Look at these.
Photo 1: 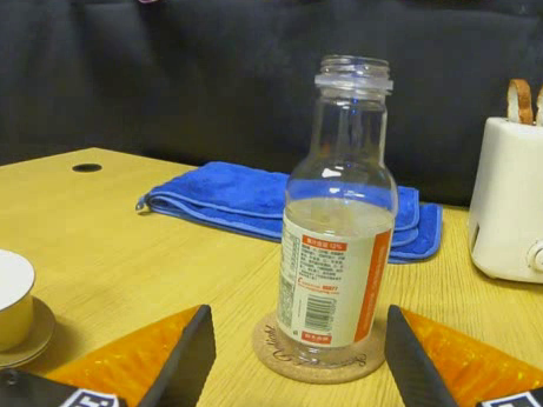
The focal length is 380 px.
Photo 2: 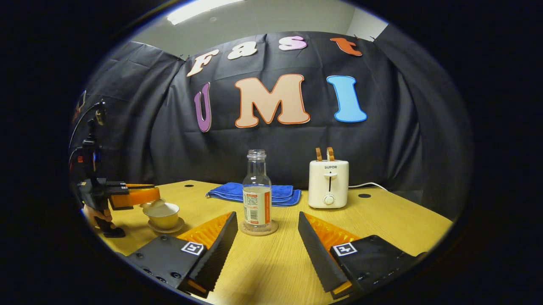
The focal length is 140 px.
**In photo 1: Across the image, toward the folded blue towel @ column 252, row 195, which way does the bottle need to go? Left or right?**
left

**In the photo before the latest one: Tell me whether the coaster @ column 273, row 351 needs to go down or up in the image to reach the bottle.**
up

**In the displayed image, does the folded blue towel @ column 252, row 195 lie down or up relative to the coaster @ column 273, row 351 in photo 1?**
up

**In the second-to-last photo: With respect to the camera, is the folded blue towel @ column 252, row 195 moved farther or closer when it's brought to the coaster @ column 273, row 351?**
closer

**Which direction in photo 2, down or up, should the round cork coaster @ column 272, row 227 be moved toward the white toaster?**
up

